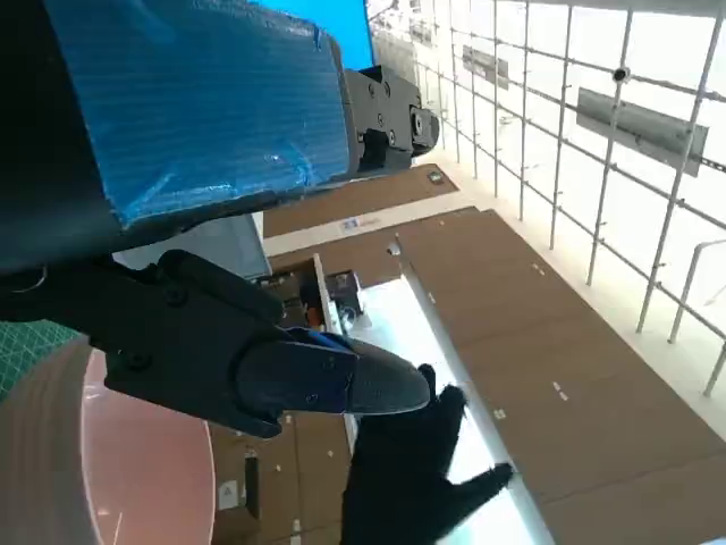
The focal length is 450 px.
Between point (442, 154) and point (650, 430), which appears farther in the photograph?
point (442, 154)

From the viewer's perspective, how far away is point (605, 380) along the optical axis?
2494 mm

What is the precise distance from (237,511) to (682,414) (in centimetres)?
226.2

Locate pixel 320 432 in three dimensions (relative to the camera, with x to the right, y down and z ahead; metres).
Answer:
(-0.229, 0.873, 2.478)

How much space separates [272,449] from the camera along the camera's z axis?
2.432 metres

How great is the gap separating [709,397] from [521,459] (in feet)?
3.600

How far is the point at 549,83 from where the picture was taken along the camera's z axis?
3.571m

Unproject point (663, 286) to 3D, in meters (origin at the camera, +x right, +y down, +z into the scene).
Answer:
(1.988, 0.075, 2.907)

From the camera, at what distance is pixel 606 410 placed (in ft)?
7.709

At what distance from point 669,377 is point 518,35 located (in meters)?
2.978

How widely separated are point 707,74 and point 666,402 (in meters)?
1.765

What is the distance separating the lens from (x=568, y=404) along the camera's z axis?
2.407 meters

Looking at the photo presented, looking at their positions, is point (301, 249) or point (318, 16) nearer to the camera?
point (318, 16)

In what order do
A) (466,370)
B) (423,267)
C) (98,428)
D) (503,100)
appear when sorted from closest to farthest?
(98,428)
(466,370)
(423,267)
(503,100)

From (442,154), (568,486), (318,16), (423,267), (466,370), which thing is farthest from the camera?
(442,154)

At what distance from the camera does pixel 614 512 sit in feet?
6.433

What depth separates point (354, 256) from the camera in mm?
3875

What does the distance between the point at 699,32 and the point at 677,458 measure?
7.319 ft

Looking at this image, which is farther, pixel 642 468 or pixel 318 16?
pixel 642 468

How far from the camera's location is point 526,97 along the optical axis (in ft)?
12.675

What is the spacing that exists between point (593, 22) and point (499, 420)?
9.038 feet

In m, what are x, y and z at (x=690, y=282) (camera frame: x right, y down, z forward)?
(2.008, 0.042, 2.689)

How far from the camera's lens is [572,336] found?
9.114ft
